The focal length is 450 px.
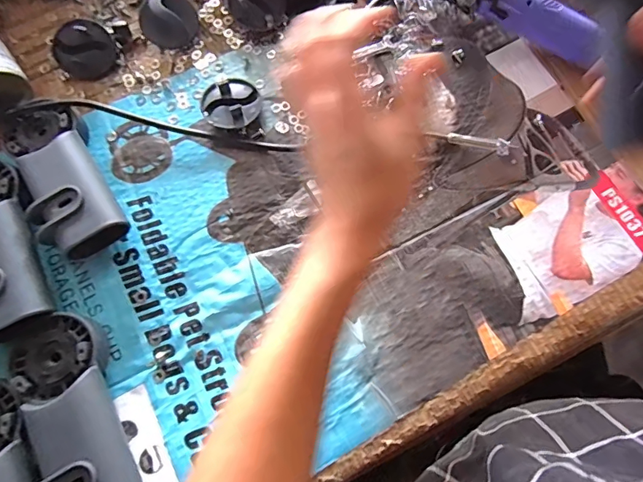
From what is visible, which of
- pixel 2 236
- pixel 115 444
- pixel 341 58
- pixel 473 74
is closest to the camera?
pixel 341 58

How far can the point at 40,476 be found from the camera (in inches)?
14.07

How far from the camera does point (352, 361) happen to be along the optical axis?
0.383 metres

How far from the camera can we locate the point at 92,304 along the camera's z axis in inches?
16.22

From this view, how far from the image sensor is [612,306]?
1.240 feet

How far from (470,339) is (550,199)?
15.5 cm

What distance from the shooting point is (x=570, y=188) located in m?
0.408

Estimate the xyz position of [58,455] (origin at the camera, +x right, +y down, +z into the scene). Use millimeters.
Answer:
(-180, 146, 352)

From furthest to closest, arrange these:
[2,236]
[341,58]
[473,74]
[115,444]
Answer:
[473,74], [2,236], [115,444], [341,58]

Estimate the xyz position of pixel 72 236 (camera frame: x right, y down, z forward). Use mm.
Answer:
(-198, -6, 390)

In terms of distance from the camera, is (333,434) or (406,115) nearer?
(406,115)

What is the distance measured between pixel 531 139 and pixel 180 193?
341 millimetres

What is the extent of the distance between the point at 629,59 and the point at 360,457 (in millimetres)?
357

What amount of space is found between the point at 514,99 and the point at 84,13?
1.523 feet

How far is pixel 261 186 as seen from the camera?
0.425 m

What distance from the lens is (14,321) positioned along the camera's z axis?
378 mm

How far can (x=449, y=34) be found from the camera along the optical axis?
17.74 inches

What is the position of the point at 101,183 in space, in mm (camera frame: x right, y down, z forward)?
(-188, -52, 409)

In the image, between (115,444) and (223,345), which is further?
(223,345)

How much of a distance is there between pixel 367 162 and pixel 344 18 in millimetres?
86

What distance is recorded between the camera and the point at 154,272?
41.6cm

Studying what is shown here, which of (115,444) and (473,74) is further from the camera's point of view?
(473,74)

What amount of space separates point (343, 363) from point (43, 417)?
0.217 meters
